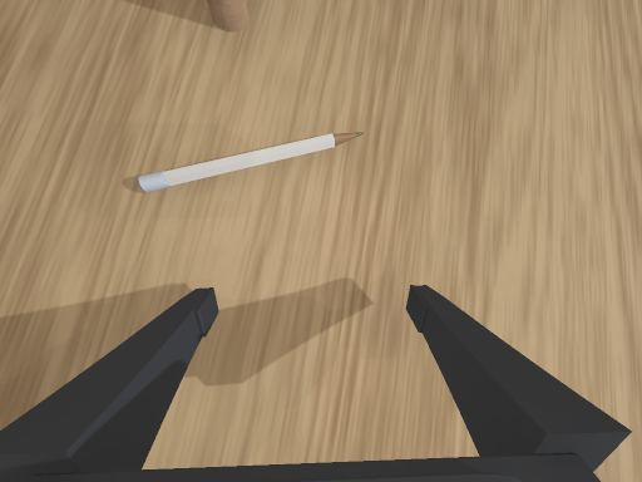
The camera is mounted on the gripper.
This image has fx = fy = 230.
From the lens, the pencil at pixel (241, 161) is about 13.3 cm away.
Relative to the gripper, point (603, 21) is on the right.
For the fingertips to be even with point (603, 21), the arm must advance 15.5 cm.
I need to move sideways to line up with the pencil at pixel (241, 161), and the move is 4.0 cm to the left.
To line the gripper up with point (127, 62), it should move 11.2 cm to the left and 11.9 cm up.
